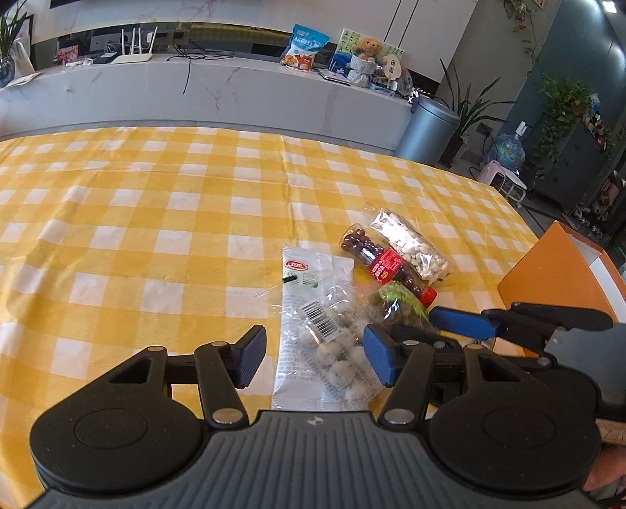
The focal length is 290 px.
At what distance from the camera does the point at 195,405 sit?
0.481 feet

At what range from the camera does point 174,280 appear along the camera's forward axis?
0.200 m

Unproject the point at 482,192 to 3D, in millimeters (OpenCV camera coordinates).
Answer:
(344, -141, 514)

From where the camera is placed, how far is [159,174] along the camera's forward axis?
0.899ft

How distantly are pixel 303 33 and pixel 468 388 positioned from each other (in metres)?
1.641

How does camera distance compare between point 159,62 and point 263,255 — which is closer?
point 263,255

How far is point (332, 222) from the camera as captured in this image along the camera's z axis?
11.68 inches

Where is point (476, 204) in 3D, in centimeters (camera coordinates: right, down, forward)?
(29.1, -10.2, 45.8)

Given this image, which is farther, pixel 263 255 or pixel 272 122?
pixel 272 122

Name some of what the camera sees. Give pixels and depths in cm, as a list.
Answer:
- orange box (560, 270): 22.2 cm
- yellow checked tablecloth (157, 219): 23.3 cm

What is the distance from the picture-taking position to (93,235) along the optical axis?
0.199m

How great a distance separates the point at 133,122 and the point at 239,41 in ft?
2.237

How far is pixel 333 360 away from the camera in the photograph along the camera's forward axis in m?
0.167

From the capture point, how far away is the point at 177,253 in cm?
21.6

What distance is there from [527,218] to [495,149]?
23.42 inches

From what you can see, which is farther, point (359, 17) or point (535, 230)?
point (535, 230)

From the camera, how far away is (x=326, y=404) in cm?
16.7

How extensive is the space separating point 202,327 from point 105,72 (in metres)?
1.449
